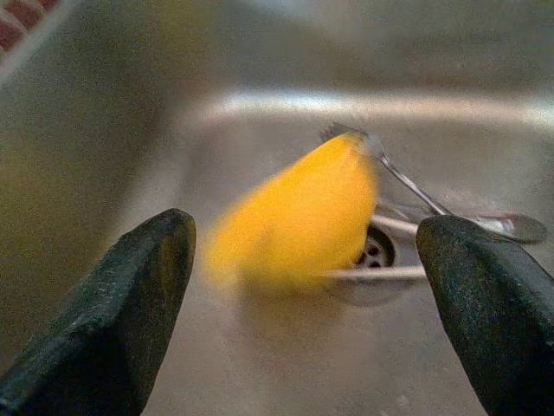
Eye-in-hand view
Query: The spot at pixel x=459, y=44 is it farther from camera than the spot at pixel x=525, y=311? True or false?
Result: True
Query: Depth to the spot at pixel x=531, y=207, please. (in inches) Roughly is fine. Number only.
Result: 10
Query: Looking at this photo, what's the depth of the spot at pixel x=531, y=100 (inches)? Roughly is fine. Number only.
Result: 10
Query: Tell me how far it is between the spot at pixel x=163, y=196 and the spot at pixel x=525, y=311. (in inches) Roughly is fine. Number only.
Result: 10
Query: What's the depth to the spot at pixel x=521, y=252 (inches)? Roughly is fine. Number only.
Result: 3
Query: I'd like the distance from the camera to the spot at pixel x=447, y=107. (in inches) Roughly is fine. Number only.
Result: 11
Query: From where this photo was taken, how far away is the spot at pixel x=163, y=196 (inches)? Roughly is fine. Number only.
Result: 11
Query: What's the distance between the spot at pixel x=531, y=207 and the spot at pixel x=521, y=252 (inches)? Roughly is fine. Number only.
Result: 9
